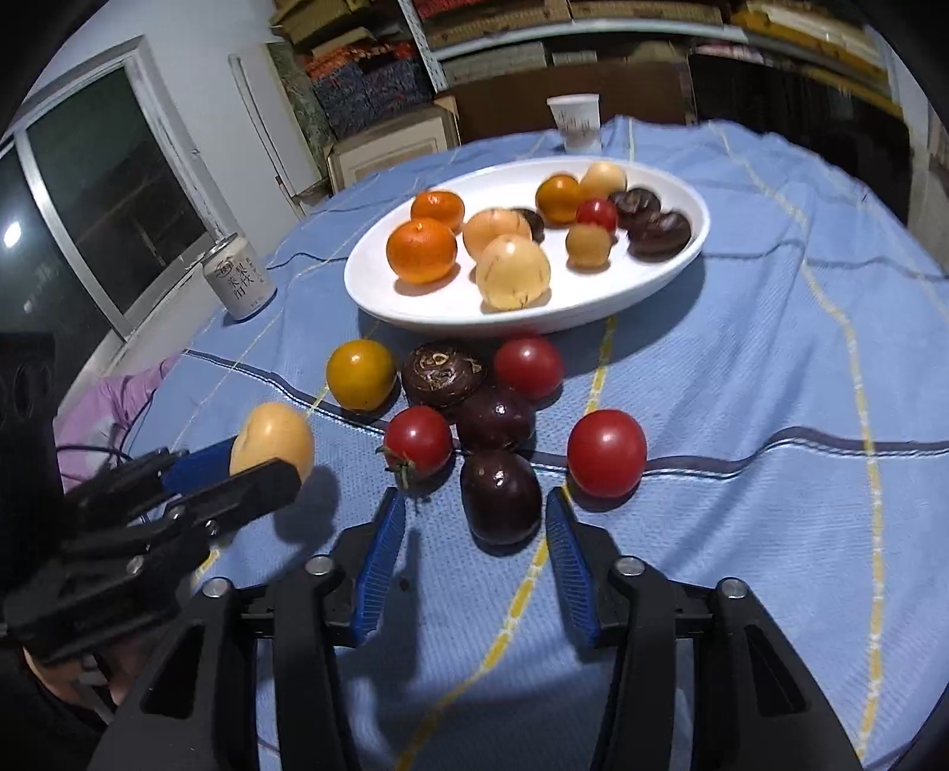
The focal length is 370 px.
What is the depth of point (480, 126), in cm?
106.8
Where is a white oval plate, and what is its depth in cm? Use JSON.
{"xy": [475, 318], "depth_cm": 15.3}
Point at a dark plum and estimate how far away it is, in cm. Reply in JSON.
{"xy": [502, 496], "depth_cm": 11.3}
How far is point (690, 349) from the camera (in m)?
0.15
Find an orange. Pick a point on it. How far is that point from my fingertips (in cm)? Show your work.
Where the fingertips would meet: pixel (480, 505), depth ≈ 12.9 cm
Orange: pixel (360, 375), depth ≈ 16.9 cm
Forward = object depth - fingertip depth = 16.9 - 12.9 = 4.0 cm
Right of the fingertips ≈ -5.7 cm
Down from the fingertips ≈ -5.0 cm
Distance = sqrt(forward^2 + right^2 + down^2) = sqrt(4.0^2 + (-5.7)^2 + (-5.0)^2) = 8.6 cm
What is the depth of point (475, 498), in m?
0.12
